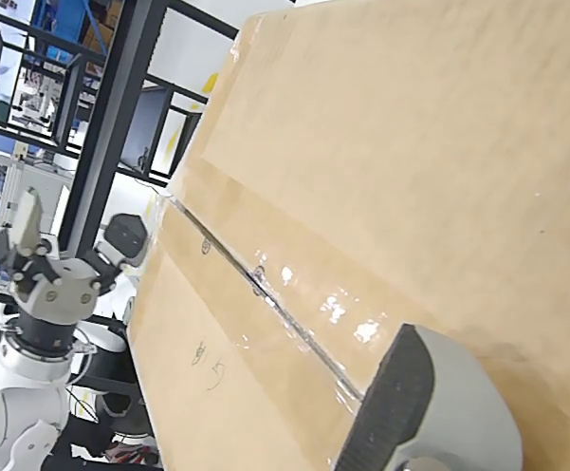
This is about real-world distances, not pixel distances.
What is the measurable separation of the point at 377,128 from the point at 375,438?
0.323 ft

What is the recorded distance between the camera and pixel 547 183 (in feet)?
0.352

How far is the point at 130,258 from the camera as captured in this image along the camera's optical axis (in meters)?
0.425

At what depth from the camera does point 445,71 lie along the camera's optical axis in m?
0.141

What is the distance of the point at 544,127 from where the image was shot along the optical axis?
0.369 feet

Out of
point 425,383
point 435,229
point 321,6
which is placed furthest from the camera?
point 321,6

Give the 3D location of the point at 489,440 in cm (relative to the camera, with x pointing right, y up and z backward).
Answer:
(3.3, -3.4, -7.8)

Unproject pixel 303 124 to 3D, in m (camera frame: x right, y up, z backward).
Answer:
(0.006, 0.040, -0.190)

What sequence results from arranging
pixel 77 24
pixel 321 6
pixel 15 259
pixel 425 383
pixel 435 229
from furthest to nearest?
pixel 77 24, pixel 15 259, pixel 321 6, pixel 435 229, pixel 425 383

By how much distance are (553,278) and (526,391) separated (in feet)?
0.073

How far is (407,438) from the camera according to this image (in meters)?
0.078

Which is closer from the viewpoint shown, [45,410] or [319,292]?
[319,292]

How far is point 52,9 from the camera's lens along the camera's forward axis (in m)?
3.621

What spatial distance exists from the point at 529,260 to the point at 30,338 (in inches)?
16.13

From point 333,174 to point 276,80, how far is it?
2.89 inches

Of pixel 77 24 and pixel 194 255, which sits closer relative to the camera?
pixel 194 255

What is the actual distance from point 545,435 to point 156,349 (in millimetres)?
203

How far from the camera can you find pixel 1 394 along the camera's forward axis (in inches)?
14.79

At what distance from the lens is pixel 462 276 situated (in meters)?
0.115

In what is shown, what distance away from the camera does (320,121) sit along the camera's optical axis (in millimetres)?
181

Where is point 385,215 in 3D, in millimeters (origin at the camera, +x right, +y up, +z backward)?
(27, 4, -140)

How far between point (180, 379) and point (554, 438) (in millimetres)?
167

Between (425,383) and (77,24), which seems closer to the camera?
(425,383)
